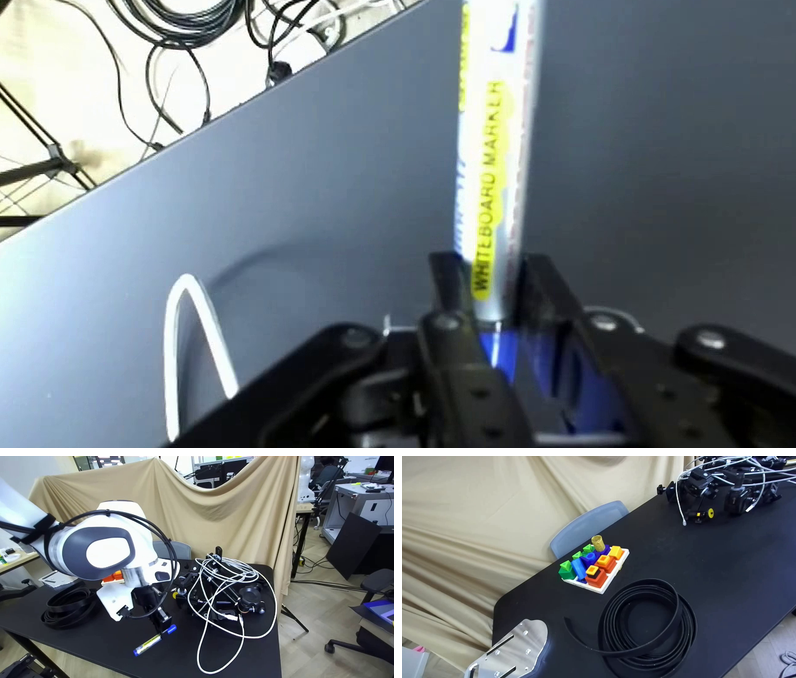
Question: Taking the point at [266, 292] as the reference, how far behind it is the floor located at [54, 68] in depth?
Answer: Approx. 1005 millimeters

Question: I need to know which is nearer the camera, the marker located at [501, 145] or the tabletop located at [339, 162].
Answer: The marker

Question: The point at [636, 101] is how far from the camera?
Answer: Approx. 261 millimeters

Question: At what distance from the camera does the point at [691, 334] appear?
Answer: Approx. 124 millimeters

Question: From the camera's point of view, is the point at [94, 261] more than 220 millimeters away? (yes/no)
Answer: Yes

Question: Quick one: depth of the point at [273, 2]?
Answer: Approx. 1212 millimeters

